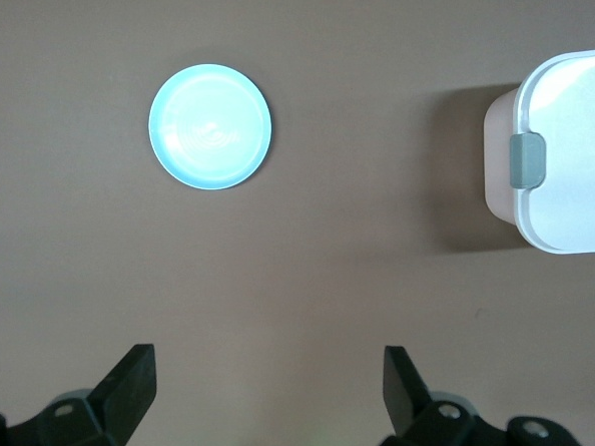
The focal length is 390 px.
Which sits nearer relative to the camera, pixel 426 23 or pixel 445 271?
pixel 426 23

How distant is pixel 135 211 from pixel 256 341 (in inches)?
11.54

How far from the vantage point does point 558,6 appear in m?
0.577

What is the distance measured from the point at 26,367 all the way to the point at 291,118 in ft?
2.039

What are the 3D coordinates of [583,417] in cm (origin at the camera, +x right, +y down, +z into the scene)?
(50.3, 34.2, 68.6)

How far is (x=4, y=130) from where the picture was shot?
0.599 m

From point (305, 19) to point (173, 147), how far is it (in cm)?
27.8

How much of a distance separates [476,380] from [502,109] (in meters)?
0.454

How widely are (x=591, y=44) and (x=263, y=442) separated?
839mm

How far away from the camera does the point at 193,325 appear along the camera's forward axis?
2.144ft

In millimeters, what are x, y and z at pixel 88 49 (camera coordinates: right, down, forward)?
(-317, -263, 580)

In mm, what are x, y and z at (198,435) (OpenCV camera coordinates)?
(-176, 379, 688)

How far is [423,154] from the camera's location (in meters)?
0.611

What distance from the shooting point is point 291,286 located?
25.36 inches

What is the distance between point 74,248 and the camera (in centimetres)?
63.0

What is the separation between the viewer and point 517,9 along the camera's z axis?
1.892ft

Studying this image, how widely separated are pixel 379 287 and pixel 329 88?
328 mm

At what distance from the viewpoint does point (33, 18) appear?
1.878 ft

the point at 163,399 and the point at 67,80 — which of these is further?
the point at 163,399

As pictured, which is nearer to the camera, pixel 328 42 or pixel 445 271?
pixel 328 42

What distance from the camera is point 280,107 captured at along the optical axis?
0.597 meters
